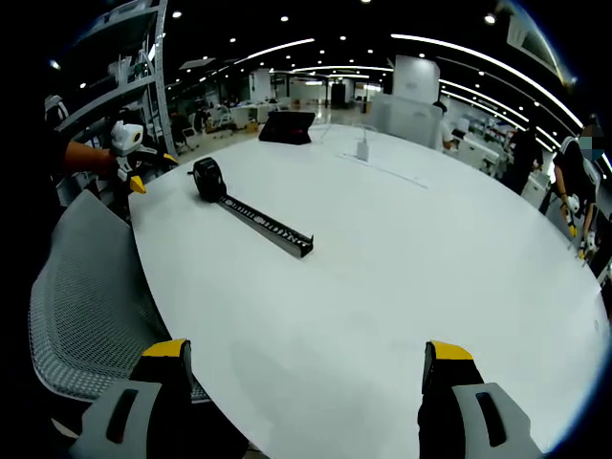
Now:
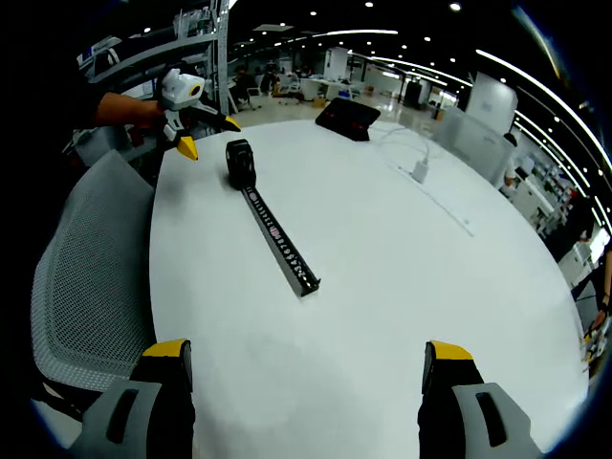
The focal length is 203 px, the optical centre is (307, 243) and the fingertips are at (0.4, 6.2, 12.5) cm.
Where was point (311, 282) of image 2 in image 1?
[305, 242]
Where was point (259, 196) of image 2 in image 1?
[235, 200]
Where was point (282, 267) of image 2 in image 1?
[275, 241]
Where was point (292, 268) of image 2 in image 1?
[285, 238]
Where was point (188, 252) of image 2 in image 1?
[183, 256]
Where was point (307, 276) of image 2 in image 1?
[300, 240]
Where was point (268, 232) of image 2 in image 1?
[253, 222]
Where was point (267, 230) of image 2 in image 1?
[251, 221]
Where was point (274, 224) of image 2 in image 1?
[256, 214]
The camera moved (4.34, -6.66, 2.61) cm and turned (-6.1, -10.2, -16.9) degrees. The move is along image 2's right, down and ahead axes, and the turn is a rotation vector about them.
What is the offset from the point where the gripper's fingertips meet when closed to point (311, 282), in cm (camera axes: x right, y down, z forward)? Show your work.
Match in image 1: (305, 242)
Lens distortion: small
Without the rotation = (305, 242) rotated by (6.1, 10.2, 16.9) degrees = (345, 225)
Disparity in y = 225 − 282 = -57 px
Pixels from centre = 225 − 243 = -18 px
Depth = (focal length × move down − pixels from centre × move ahead) ÷ disparity = (203 × (-6.66) − (-18) × 2.61) ÷ (-57) = (-1351.98 − (-46.98)) ÷ (-57) = -1305 ÷ (-57) = 22.9 cm
Right of the camera = (x − centre x) × depth ÷ focal length = (311 − 307) × 22.9 ÷ 203 = 0.5 cm
Down from the camera = (y − centre y) × depth ÷ focal length = (282 − 243) × 22.9 ÷ 203 = 4.4 cm
Offset = (right, down, depth) − fingertips = (0.5, 4.4, 22.9) − (0.4, 6.2, 12.5) = (0.1, -1.8, 10.4) cm
Would the fingertips close on that exact spot? no
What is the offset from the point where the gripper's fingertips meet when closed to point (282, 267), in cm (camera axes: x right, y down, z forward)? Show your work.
Match in image 1: (275, 241)
Lens distortion: small
Without the rotation = (275, 241) rotated by (6.1, 10.2, 16.9) degrees = (316, 216)
Disparity in y = 216 − 267 = -51 px
Pixels from centre = 216 − 243 = -27 px
Depth = (focal length × move down − pixels from centre × move ahead) ÷ disparity = (203 × (-6.66) − (-27) × 2.61) ÷ (-51) = (-1351.98 − (-70.47)) ÷ (-51) = -1281.51 ÷ (-51) = 25.1 cm
Right of the camera = (x − centre x) × depth ÷ focal length = (282 − 307) × 25.1 ÷ 203 = -3.1 cm
Down from the camera = (y − centre y) × depth ÷ focal length = (267 − 243) × 25.1 ÷ 203 = 3.0 cm
Offset = (right, down, depth) − fingertips = (-3.1, 3.0, 25.1) − (0.4, 6.2, 12.5) = (-3.5, -3.2, 12.6) cm
Would the fingertips close on that exact spot? no
